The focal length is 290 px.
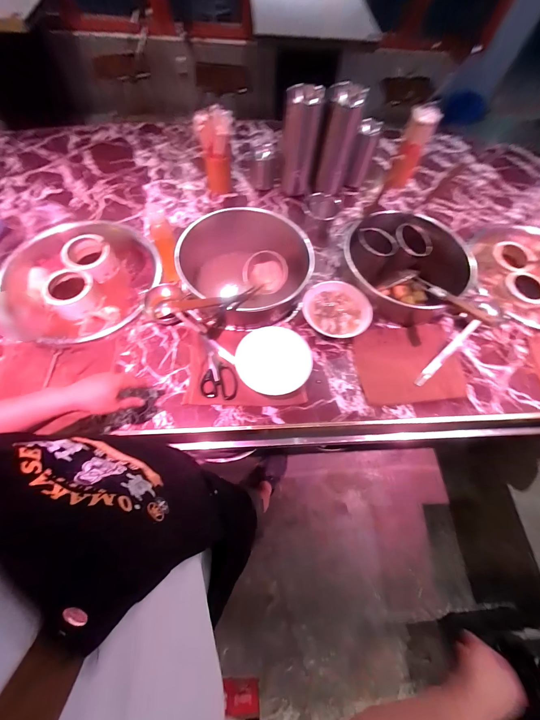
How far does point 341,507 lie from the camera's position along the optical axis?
132.7 centimetres

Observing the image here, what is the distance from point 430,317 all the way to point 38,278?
3.839 feet

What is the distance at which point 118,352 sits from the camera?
2.392 feet

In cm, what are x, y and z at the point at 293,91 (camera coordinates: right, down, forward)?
(6.6, -74.5, 80.4)

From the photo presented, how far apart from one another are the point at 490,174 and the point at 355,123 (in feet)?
2.229

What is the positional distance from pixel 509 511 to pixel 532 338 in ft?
3.290

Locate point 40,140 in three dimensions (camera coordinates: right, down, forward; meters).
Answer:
(-0.850, -0.812, 1.071)

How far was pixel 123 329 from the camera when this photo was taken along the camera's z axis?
2.518 ft

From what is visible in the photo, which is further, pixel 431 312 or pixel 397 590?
pixel 397 590

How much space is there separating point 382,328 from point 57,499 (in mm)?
776

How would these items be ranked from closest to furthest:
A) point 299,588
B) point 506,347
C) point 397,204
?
point 506,347, point 397,204, point 299,588

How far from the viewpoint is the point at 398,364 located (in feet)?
2.530

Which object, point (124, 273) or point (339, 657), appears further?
point (339, 657)

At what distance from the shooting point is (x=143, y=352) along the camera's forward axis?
2.418 feet

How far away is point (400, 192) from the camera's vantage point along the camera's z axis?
108.1 centimetres

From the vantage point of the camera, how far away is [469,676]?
391 millimetres

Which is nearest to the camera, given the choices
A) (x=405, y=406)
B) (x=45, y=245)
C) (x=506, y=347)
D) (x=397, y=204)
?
(x=405, y=406)

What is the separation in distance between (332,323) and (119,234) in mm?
728

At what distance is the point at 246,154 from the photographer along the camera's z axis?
1.093 meters

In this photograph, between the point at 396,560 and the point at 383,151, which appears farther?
the point at 396,560

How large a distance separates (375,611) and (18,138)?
7.588 ft

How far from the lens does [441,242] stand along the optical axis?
0.853m

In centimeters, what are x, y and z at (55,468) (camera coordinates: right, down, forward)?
(-20.6, 10.5, 27.9)
